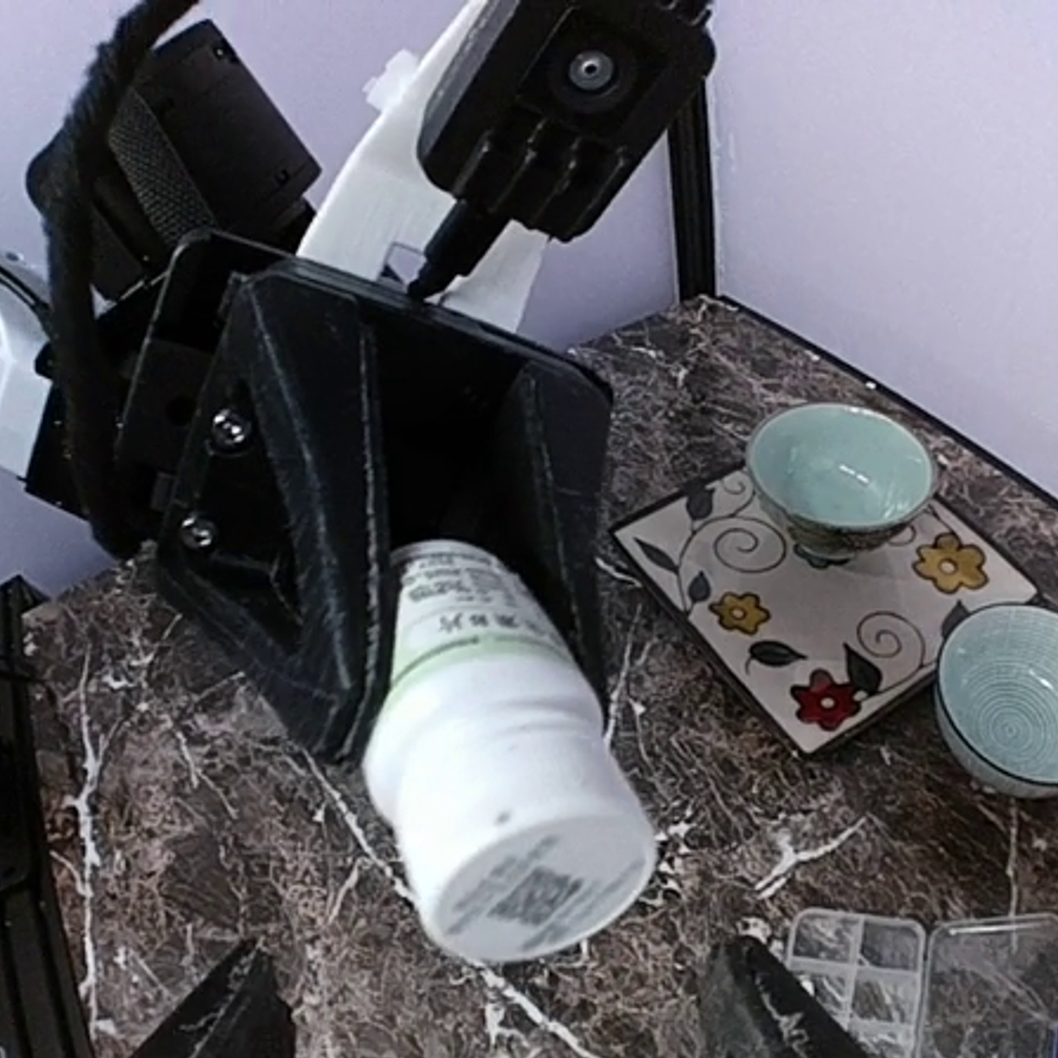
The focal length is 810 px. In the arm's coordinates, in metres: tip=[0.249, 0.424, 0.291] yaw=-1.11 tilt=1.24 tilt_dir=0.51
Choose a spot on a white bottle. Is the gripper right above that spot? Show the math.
White bottle: pixel (524, 834)
Going straight down, the gripper lands at: (496, 981)
Gap right in the image ≈ 0.008 m
Gap up in the image ≈ 0.004 m
Image right, in the arm's axes = (cos(yaw), sin(yaw)) = (cos(-1.11), sin(-1.11)) = (0.445, -0.896)
Image up, in the arm's axes = (-sin(yaw), cos(yaw)) = (0.896, 0.445)
Move = gap right × image right + gap up × image up = 0.008 × (0.445, -0.896) + 0.004 × (0.896, 0.445) = (0.007, -0.005) m
New position = tip + move = (0.249, 0.424) + (0.007, -0.005) = (0.256, 0.419) m
Distance to move = √(0.007² + (-0.005)²) = 0.009 m
Lined up (within 0.02 m)? 0.009 < 0.02, so yes
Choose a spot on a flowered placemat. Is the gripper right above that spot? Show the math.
Flowered placemat: pixel (829, 644)
Going straight down, the gripper lands at: (496, 981)
Gap right in the image ≈ 0.154 m
Gap up in the image ≈ 0.254 m
Image right, in the arm's axes = (cos(yaw), sin(yaw)) = (cos(-1.11), sin(-1.11)) = (0.445, -0.896)
Image up, in the arm's axes = (-sin(yaw), cos(yaw)) = (0.896, 0.445)
Move = gap right × image right + gap up × image up = 0.154 × (0.445, -0.896) + 0.254 × (0.896, 0.445) = (0.296, -0.025) m
New position = tip + move = (0.249, 0.424) + (0.296, -0.025) = (0.545, 0.399) m
Distance to move = √(0.296² + (-0.025)²) = 0.297 m
Lined up (within 0.02 m)? 0.297 ≥ 0.02, so no
